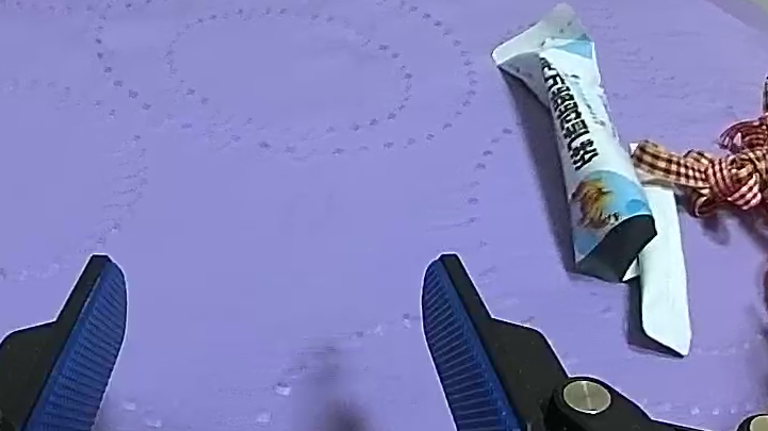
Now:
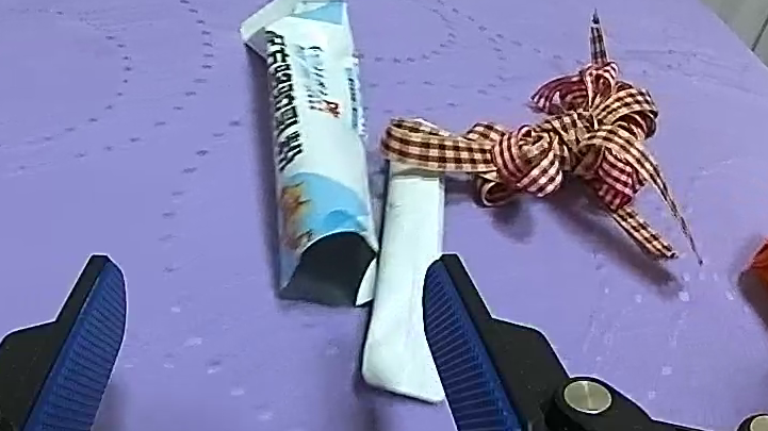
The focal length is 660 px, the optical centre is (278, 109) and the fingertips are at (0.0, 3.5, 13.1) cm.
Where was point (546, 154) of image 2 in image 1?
[751, 177]
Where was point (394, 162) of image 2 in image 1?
[640, 174]
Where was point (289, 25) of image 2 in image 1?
[552, 54]
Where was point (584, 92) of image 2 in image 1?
[765, 133]
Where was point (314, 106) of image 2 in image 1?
[595, 122]
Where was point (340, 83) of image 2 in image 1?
[599, 107]
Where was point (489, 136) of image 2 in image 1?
[701, 161]
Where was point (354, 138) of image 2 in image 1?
[622, 150]
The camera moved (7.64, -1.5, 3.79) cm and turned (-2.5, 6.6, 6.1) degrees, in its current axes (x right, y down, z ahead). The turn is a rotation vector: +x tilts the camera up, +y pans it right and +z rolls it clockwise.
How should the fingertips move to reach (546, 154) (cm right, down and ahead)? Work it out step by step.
Match in image 1: (751, 177)
Lens distortion: too large to triangulate
Depth ≈ 18.2 cm
Right of the camera ≈ 7.9 cm
Down from the camera ≈ 1.3 cm
From the fingertips = (right, down, depth) - fingertips = (7.9, 1.3, 18.2) - (0.0, 3.5, 13.1) = (7.9, -2.2, 5.1) cm
If I closed now, would that point be between the fingertips? no
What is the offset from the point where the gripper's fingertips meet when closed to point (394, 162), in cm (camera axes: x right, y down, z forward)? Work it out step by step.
Match in image 1: (640, 174)
Lens distortion: too large to triangulate
Depth ≈ 20.1 cm
Right of the camera = (x - centre x) * depth / focal length = (394 - 278) * 20.1 / 660 = 3.5 cm
Down from the camera = (y - centre y) * depth / focal length = (162 - 109) * 20.1 / 660 = 1.6 cm
From the fingertips = (right, down, depth) - fingertips = (3.5, 1.6, 20.1) - (0.0, 3.5, 13.1) = (3.5, -1.9, 7.0) cm
If I closed now, would that point be between the fingertips? no
